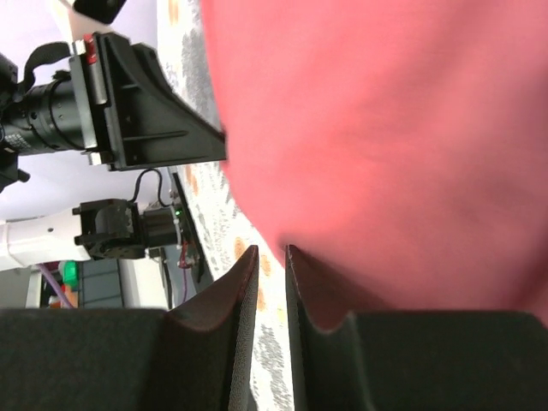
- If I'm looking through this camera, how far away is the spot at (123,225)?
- 47.1 cm from the camera.
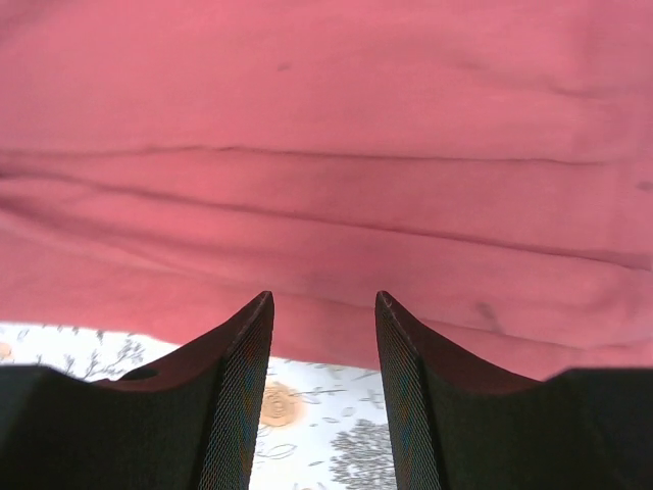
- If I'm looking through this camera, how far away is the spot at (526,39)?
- 17.5 cm from the camera.
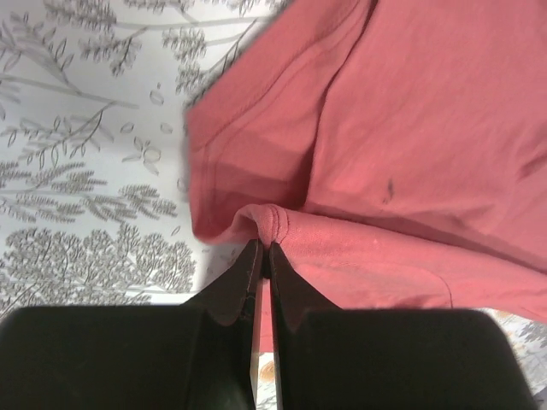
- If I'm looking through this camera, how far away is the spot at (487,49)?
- 18.4 cm from the camera.
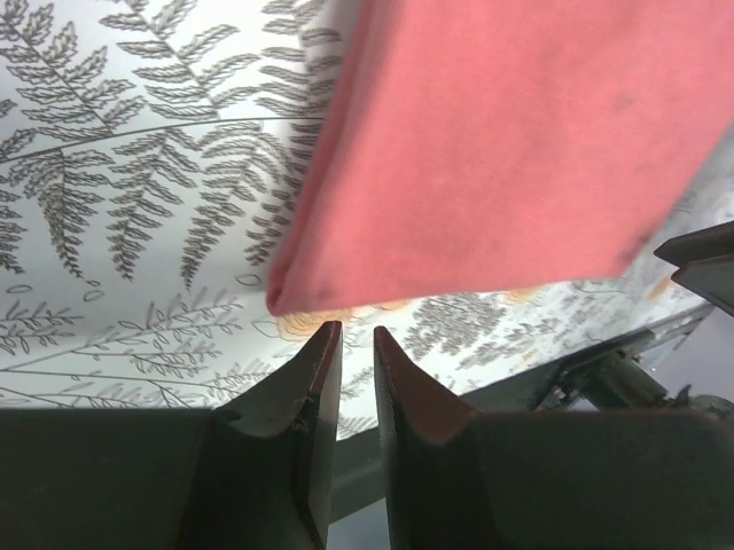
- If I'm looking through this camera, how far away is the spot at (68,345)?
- 13.0 cm from the camera.
